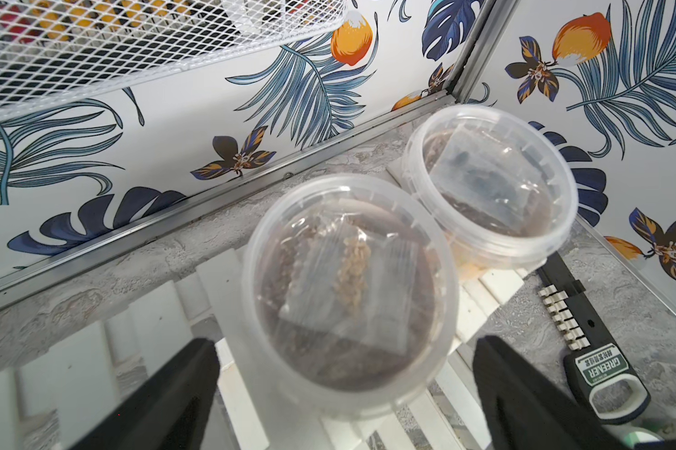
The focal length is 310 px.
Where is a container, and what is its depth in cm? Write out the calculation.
Pixel: (491, 178)
Edges: (443, 108), (538, 261)
Apparent size = √((538 − 443)² + (261 − 108)²) = 180 px
Real size ≈ 6.9 cm
Depth = focal length × real size / apparent size = 310 × 6.9 / 180 = 11.9 cm
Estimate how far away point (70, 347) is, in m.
0.130
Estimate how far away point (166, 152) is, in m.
0.411
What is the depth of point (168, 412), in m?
0.073
